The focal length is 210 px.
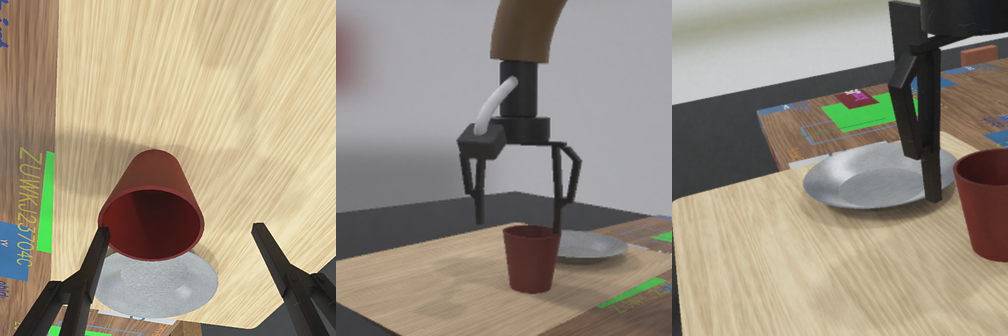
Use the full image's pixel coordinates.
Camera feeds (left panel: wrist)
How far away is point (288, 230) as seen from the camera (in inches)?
10.65

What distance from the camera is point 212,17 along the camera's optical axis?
153 millimetres

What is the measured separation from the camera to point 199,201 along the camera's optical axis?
0.244m

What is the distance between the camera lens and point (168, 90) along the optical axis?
0.179 m

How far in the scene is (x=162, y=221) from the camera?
0.204 meters

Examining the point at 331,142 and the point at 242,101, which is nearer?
the point at 242,101

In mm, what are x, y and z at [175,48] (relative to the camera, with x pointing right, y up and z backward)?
(6, 91, -163)

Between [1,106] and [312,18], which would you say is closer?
[312,18]

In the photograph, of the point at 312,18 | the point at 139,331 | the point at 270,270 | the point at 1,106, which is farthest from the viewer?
the point at 139,331

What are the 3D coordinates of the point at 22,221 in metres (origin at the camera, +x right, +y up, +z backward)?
(-0.175, -0.064, -0.256)

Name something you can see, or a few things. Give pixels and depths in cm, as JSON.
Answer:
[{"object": "plate", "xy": [156, 286], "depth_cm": 32.4}, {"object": "cup", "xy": [152, 211], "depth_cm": 21.4}]

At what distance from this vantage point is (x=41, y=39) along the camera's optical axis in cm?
15.9

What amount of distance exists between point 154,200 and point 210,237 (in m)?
0.103

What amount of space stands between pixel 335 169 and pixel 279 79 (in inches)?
4.75

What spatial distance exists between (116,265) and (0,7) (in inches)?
11.20

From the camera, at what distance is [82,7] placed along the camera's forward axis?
0.149m

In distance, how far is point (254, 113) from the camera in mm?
191

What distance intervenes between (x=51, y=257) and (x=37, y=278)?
60 millimetres
